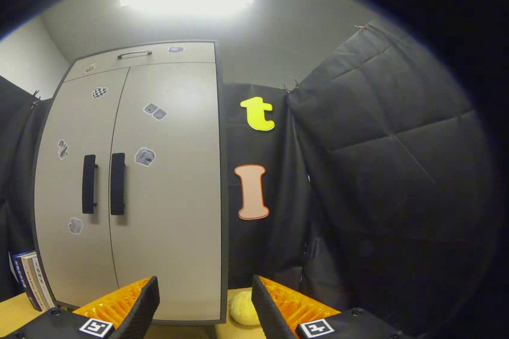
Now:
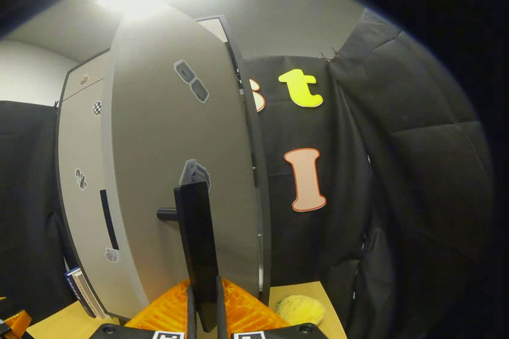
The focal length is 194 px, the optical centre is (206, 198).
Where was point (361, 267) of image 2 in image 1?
[305, 273]
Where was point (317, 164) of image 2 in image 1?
[263, 179]
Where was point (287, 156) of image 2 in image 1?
[237, 170]
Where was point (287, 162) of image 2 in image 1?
[236, 175]
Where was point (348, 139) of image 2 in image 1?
[293, 160]
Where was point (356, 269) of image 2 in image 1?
[300, 275]
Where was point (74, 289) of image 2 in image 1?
[21, 275]
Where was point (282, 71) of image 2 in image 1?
[245, 97]
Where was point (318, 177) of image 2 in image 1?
[262, 191]
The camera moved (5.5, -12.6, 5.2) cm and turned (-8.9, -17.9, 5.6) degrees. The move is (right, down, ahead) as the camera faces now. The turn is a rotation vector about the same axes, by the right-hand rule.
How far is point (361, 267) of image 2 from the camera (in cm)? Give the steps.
In image 1: (305, 273)
Lens distortion: too large to triangulate
Estimated depth ≈ 68.2 cm
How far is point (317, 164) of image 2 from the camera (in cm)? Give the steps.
In image 1: (263, 179)
Lens distortion: too large to triangulate
Estimated depth ≈ 79.2 cm
